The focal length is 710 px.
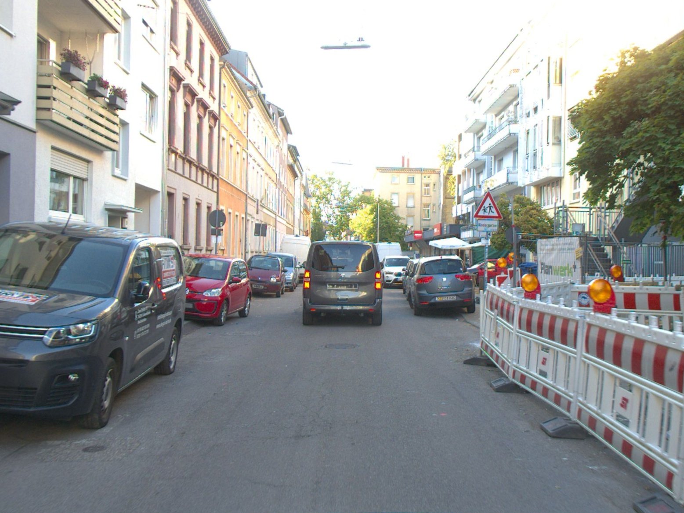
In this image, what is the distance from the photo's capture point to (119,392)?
7.22 metres

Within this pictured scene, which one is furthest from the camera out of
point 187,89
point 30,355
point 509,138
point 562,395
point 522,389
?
point 509,138

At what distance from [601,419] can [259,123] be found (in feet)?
152

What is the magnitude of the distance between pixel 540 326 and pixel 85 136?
11434mm

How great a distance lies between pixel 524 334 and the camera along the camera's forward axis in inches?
334

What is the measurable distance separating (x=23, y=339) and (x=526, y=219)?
22.3 m

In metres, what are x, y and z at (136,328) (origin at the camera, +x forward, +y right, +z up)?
(7.39, -2.11, -0.71)

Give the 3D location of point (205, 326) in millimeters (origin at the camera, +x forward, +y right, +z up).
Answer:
(16309, -3100, -1522)

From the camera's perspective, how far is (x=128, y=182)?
1986 cm

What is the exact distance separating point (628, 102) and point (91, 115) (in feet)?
36.9

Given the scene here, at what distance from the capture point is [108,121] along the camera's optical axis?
1715cm

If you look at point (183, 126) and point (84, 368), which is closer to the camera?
point (84, 368)

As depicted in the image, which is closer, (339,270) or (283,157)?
(339,270)

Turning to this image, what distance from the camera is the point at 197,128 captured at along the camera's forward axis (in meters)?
29.2

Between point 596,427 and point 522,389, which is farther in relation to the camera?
point 522,389

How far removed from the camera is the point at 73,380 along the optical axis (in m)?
6.10

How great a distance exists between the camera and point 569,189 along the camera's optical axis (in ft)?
109

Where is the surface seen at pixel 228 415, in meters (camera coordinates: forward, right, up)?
(7.07, -1.12, -1.50)

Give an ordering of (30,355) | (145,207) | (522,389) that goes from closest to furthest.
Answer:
(30,355)
(522,389)
(145,207)

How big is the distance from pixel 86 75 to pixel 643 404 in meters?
16.2

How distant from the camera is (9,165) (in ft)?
41.7

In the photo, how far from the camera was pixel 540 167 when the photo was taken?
116 feet

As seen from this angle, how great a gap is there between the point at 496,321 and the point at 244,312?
9.65 meters
